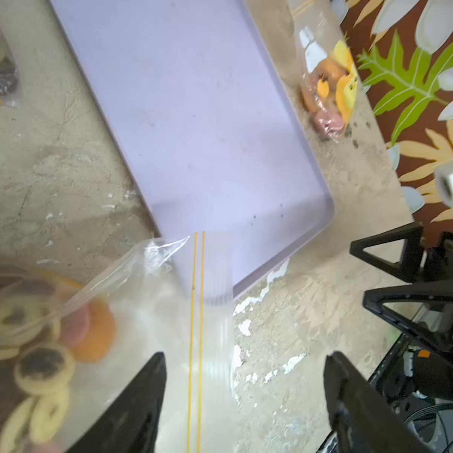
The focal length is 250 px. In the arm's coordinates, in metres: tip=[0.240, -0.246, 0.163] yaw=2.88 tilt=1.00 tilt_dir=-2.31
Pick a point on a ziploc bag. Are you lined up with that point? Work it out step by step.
Ziploc bag: at (17, 353)
Where the gripper would land if lowered straight down: (142, 347)
Gap right in the image ≈ -0.078 m
Gap up in the image ≈ 0.001 m
Image right, in the arm's axes = (cos(yaw), sin(yaw)) = (cos(2.88), sin(2.88)) = (-0.966, 0.259)
Image up, in the arm's axes = (-sin(yaw), cos(yaw)) = (-0.259, -0.966)
Move = gap right × image right + gap up × image up = -0.078 × (-0.966, 0.259) + 0.001 × (-0.259, -0.966) = (0.075, -0.021) m
Target = tip + move = (0.240, -0.246) + (0.075, -0.021) = (0.315, -0.267) m
Distance to move = √(0.075² + (-0.021)²) = 0.078 m
Lined up (within 0.02 m)? 0.078 ≥ 0.02, so no
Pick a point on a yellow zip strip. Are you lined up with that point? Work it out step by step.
Yellow zip strip: at (196, 233)
Where the gripper would land if lowered straight down: (142, 347)
Gap right in the image ≈ 0.033 m
Gap up in the image ≈ 0.096 m
Image right, in the arm's axes = (cos(yaw), sin(yaw)) = (cos(2.88), sin(2.88)) = (-0.966, 0.259)
Image up, in the arm's axes = (-sin(yaw), cos(yaw)) = (-0.259, -0.966)
Move = gap right × image right + gap up × image up = 0.033 × (-0.966, 0.259) + 0.096 × (-0.259, -0.966) = (-0.057, -0.084) m
Target = tip + move = (0.240, -0.246) + (-0.057, -0.084) = (0.183, -0.330) m
Distance to move = √((-0.057)² + (-0.084)²) = 0.102 m
Lined up (within 0.02 m)? 0.102 ≥ 0.02, so no
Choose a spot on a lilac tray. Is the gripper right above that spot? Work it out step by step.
Lilac tray: at (176, 63)
Where the gripper would land if lowered straight down: (142, 347)
Gap right in the image ≈ -0.007 m, after correcting for the viewing angle (in raw pixels, the point is right of the landing spot)
Gap up in the image ≈ 0.284 m
Image right, in the arm's axes = (cos(yaw), sin(yaw)) = (cos(2.88), sin(2.88)) = (-0.966, 0.259)
Image up, in the arm's axes = (-sin(yaw), cos(yaw)) = (-0.259, -0.966)
Move = gap right × image right + gap up × image up = -0.007 × (-0.966, 0.259) + 0.284 × (-0.259, -0.966) = (-0.067, -0.276) m
Target = tip + move = (0.240, -0.246) + (-0.067, -0.276) = (0.173, -0.522) m
Distance to move = √((-0.067)² + (-0.276)²) = 0.284 m
Lined up (within 0.02 m)? 0.284 ≥ 0.02, so no
